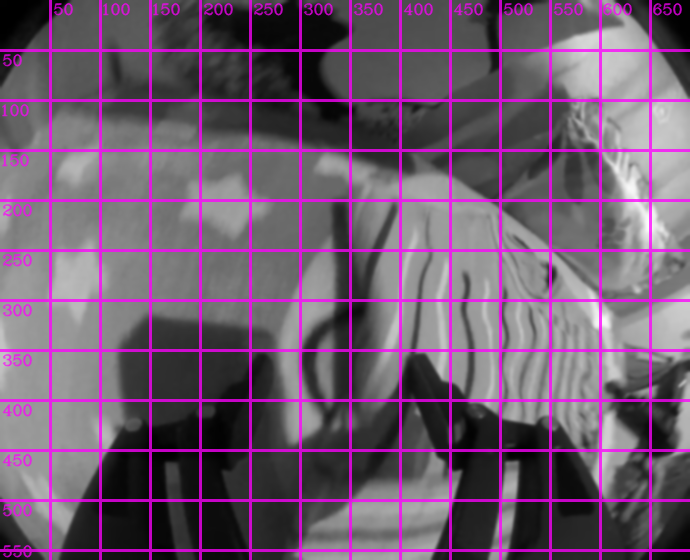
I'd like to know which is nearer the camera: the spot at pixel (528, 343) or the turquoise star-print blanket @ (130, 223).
The turquoise star-print blanket @ (130, 223).

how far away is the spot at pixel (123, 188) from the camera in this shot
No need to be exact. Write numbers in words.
Thirteen centimetres.

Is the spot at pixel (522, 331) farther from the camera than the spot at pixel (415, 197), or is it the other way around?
The spot at pixel (415, 197).

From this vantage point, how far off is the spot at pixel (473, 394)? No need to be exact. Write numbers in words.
Thirteen centimetres.

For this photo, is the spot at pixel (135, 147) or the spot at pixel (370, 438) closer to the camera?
The spot at pixel (370, 438).

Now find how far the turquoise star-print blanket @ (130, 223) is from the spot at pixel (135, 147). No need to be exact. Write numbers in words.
Eight centimetres.

